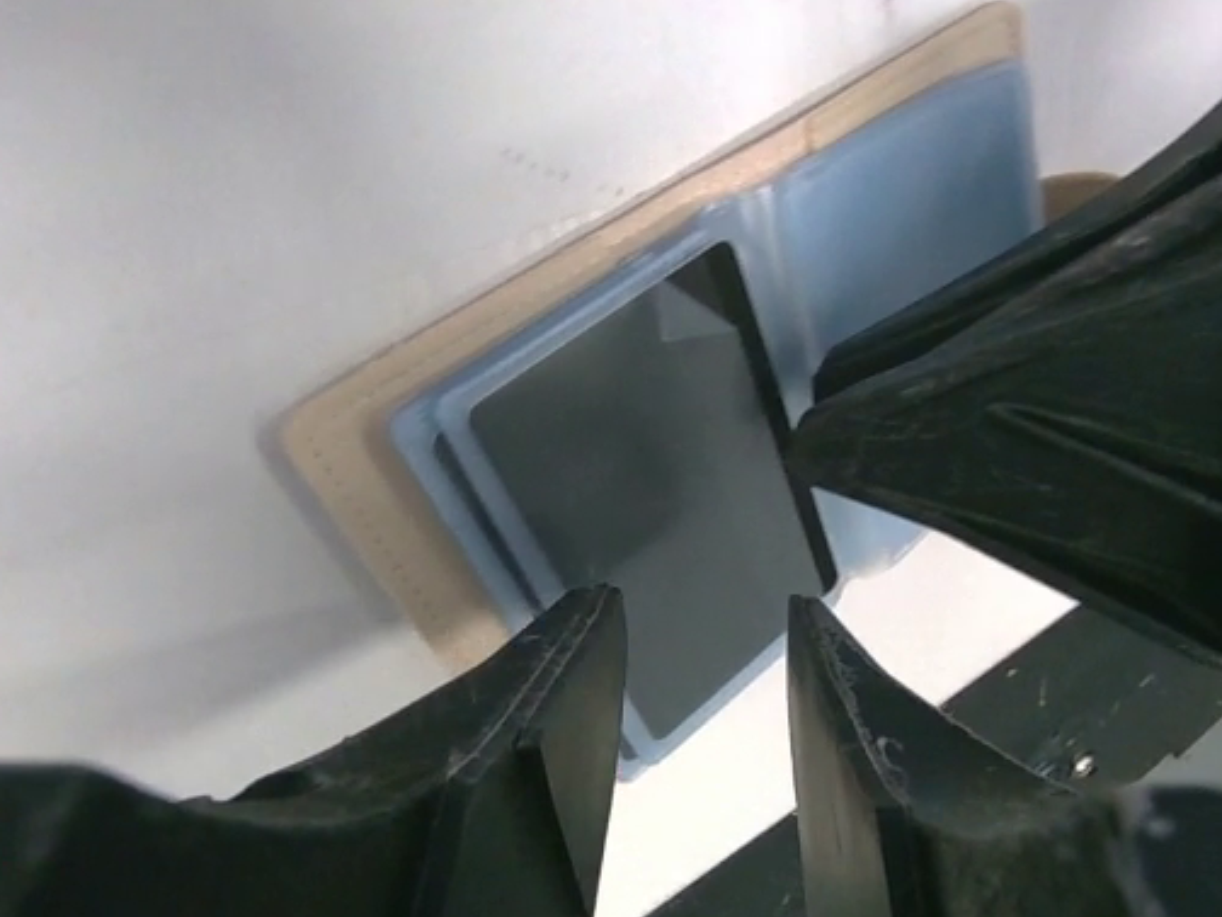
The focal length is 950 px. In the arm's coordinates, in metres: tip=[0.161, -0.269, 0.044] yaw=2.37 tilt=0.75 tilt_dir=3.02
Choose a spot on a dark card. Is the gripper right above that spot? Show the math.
Dark card: pixel (636, 505)
Going straight down, the gripper lands at: (612, 535)
Gap right in the picture ≈ 0.006 m
Gap up in the picture ≈ 0.004 m
Picture right, in the arm's axes = (cos(yaw), sin(yaw)) = (cos(2.37), sin(2.37)) = (-0.717, 0.697)
Picture up, in the arm's axes = (-sin(yaw), cos(yaw)) = (-0.697, -0.717)
Move = gap right × picture right + gap up × picture up = 0.006 × (-0.717, 0.697) + 0.004 × (-0.697, -0.717) = (-0.007, 0.001) m
Target = tip + move = (0.161, -0.269) + (-0.007, 0.001) = (0.154, -0.268) m
Distance to move = √((-0.007)² + 0.001²) = 0.007 m
Lined up (within 0.02 m)? 0.007 < 0.02, so yes
